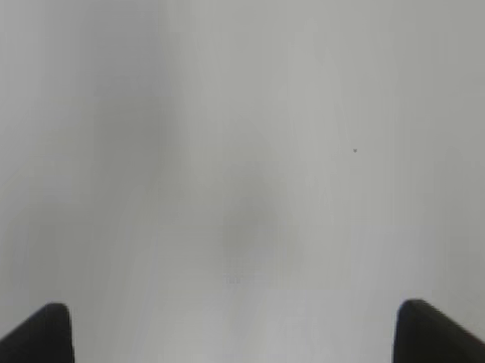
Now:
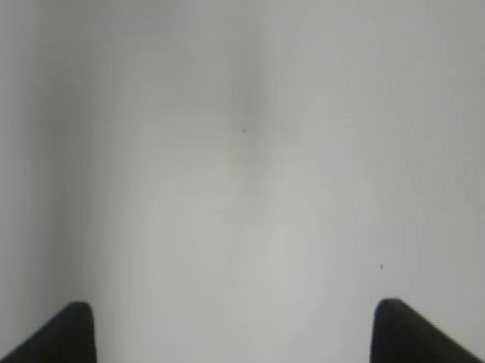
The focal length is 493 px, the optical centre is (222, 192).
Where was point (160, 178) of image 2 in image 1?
out of view
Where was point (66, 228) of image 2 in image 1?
out of view
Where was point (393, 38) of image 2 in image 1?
out of view
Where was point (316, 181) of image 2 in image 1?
out of view
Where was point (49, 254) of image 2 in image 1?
out of view
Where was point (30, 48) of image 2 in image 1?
out of view
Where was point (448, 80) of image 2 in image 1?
out of view
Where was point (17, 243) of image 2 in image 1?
out of view
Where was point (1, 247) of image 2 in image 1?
out of view
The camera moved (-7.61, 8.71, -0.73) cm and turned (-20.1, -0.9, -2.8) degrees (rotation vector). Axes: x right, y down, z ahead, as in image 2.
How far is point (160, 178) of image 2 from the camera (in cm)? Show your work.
Same point in image 1: out of view, so can't triangulate
Estimated depth ≈ 31.1 cm
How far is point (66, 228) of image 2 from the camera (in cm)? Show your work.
Same point in image 1: out of view, so can't triangulate
Estimated depth ≈ 31.8 cm
